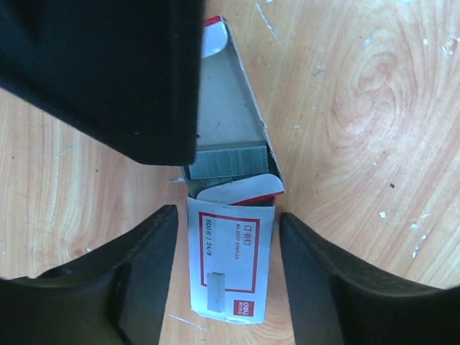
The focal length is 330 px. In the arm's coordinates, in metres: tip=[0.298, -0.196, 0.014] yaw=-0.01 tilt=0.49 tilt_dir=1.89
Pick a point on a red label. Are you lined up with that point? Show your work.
Red label: at (243, 308)
Where the gripper would land: (227, 215)
Gap right in the image: about 0.010 m
Gap up in the image: about -0.049 m
Image right, in the arm's axes = (cos(yaw), sin(yaw)) = (cos(-0.01), sin(-0.01)) = (1.000, -0.010)
Image up, in the arm's axes = (-sin(yaw), cos(yaw)) = (0.010, 1.000)
Move = gap right * image right + gap up * image up = 0.010 * (1.000, -0.010) + (-0.049) * (0.010, 1.000) = (0.010, -0.049) m
Goal = tip + move = (0.298, -0.196) + (0.010, -0.049) = (0.308, -0.245) m
Distance to move = sqrt(0.010^2 + (-0.049)^2) = 0.050 m
Lined up (within 0.02 m)? 0.050 >= 0.02, so no
